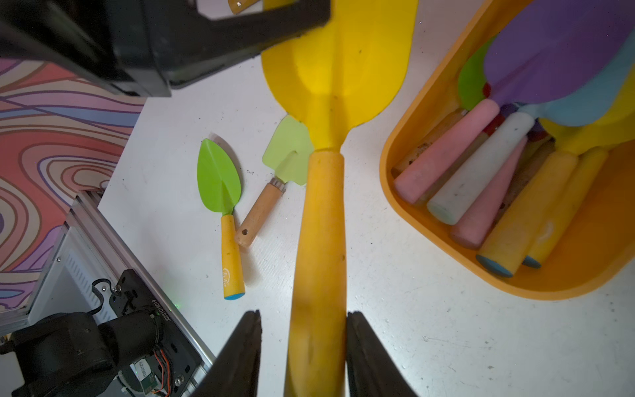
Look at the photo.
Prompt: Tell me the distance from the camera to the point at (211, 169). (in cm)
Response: 32.8

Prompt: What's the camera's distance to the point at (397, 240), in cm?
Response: 24.6

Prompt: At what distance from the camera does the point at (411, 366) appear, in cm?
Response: 23.1

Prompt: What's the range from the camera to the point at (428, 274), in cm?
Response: 23.3

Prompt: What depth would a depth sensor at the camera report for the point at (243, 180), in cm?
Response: 32.0

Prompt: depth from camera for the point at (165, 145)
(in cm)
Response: 37.9

